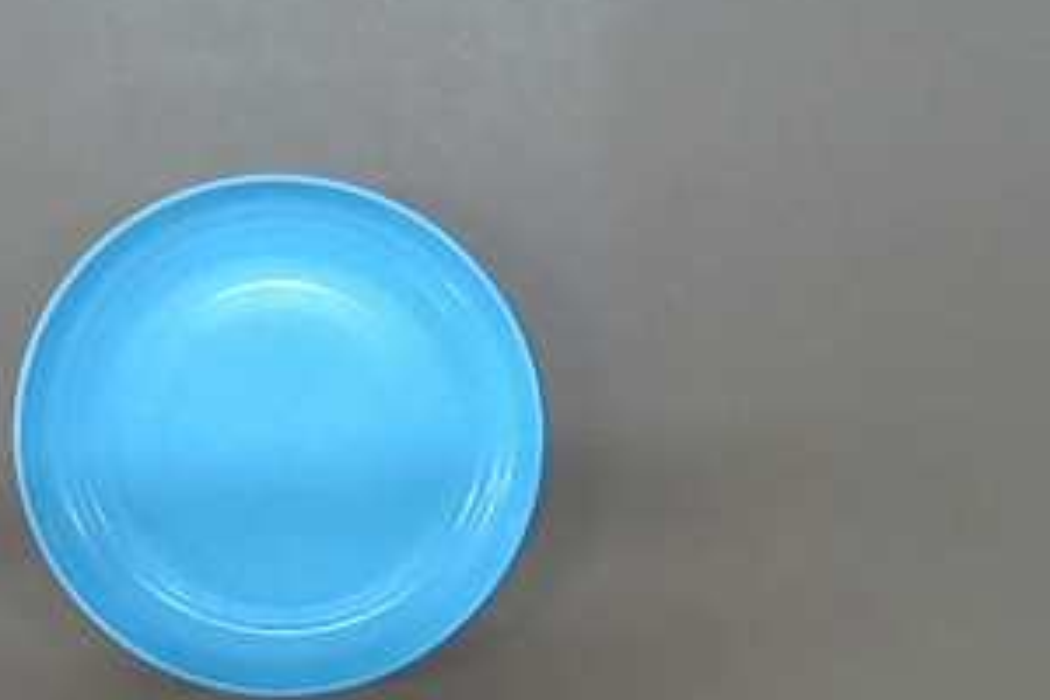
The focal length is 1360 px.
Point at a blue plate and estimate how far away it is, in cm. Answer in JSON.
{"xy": [278, 425], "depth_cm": 52.2}
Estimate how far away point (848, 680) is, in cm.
54.7
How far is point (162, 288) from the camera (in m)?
0.510
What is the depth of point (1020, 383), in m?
0.527
